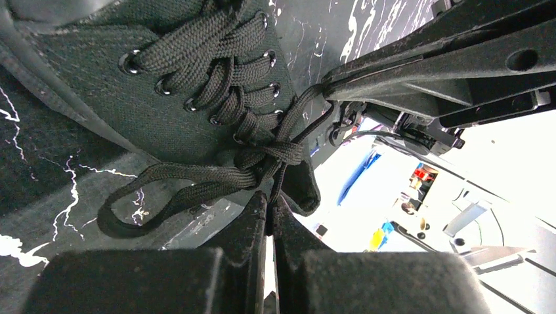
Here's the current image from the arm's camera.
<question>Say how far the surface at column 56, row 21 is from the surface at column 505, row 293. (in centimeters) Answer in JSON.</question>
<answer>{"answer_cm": 346.7}</answer>
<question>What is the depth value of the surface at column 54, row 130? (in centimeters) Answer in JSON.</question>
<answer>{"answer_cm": 11.2}</answer>
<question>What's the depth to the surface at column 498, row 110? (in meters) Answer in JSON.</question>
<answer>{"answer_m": 0.155}</answer>
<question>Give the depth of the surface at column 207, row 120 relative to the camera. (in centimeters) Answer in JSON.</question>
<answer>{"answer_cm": 12.9}</answer>
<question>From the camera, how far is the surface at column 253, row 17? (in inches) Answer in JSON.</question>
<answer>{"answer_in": 4.1}</answer>
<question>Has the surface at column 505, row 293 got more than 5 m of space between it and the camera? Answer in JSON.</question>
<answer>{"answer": false}</answer>
